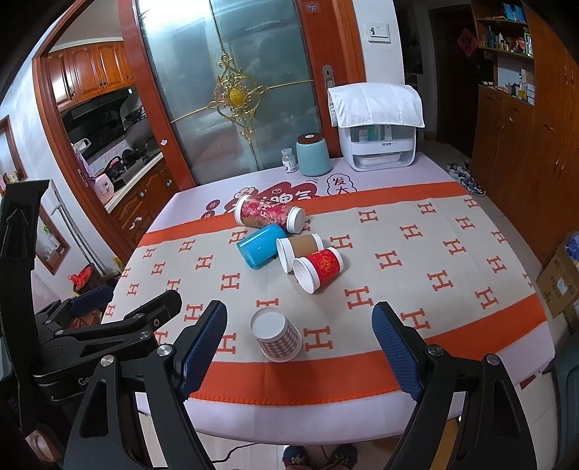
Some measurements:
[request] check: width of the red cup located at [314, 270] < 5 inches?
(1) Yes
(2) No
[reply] 1
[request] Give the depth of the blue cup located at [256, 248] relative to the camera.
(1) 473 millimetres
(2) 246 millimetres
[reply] 1
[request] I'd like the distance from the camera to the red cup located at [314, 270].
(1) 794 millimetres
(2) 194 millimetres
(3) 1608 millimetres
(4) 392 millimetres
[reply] 4
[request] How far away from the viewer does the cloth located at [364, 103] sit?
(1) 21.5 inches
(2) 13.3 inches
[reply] 1
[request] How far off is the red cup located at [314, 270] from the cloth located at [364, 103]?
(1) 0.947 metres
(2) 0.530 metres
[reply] 2
